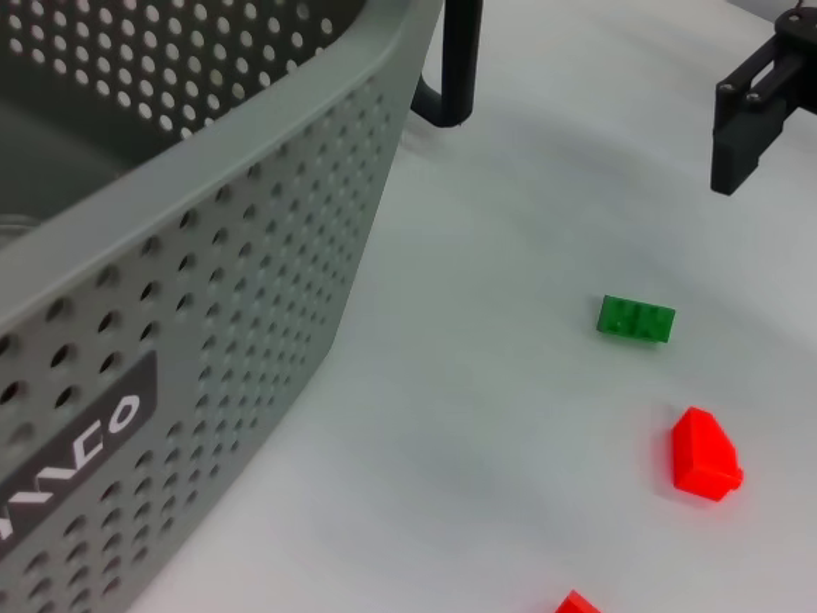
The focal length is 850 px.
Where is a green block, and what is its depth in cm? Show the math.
Position in the image: (632, 319)
Endpoints: (600, 313), (671, 327)
Apparent size = √((671 − 600)² + (327 − 313)²) = 72 px
Real size ≈ 3.3 cm
Depth = focal length × real size / apparent size = 850 × 3.3 / 72 = 39.0 cm
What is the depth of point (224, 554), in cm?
26.4
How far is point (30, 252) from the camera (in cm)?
11.4
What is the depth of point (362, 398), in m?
0.321
